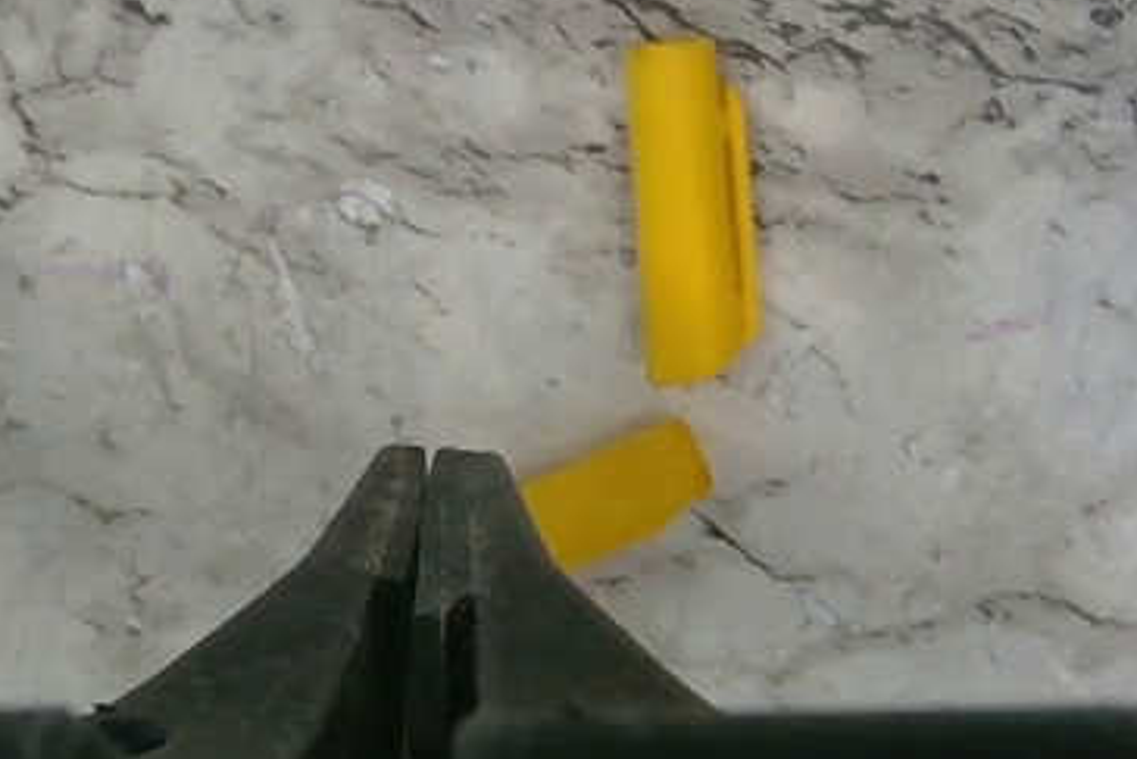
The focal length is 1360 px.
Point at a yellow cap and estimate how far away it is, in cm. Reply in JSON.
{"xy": [688, 114], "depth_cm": 15.9}
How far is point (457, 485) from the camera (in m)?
0.130
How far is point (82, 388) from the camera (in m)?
0.192
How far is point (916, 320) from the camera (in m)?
0.171
